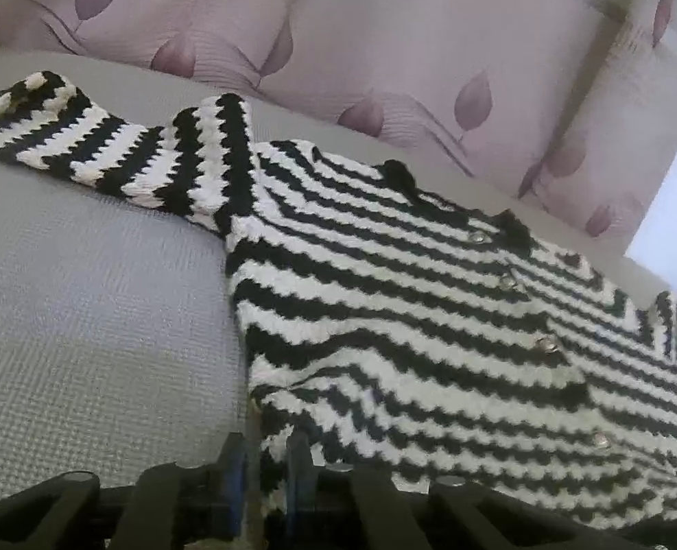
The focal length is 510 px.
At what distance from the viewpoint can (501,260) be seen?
45.3 centimetres

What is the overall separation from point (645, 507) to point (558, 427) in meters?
0.076

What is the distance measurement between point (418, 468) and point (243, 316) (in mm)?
112

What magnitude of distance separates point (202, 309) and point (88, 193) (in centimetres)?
12.6

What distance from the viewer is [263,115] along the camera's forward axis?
57.5 centimetres

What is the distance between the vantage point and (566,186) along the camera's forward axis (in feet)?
2.382

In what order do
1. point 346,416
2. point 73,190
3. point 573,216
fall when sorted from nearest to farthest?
point 346,416
point 73,190
point 573,216

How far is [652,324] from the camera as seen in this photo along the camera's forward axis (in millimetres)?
522

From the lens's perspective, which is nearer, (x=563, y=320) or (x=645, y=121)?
(x=563, y=320)

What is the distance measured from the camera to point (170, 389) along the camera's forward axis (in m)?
0.207

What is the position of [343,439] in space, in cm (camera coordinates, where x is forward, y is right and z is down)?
(20.8, 0.3, 6.9)

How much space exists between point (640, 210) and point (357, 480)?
881mm

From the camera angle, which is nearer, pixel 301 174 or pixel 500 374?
pixel 500 374

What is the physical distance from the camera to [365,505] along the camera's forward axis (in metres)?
0.080

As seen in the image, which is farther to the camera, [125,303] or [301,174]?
[301,174]

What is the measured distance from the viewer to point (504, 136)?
701 mm

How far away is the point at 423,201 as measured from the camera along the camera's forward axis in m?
0.507

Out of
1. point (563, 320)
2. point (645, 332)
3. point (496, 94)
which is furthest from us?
point (496, 94)

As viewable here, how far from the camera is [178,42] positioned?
1.929ft

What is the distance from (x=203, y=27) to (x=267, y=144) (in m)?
0.241

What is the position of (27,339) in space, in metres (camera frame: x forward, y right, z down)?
(0.194, -0.135, 0.026)

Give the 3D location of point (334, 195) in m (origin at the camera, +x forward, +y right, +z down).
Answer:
(0.441, -0.003, -0.069)

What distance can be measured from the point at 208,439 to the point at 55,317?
93mm
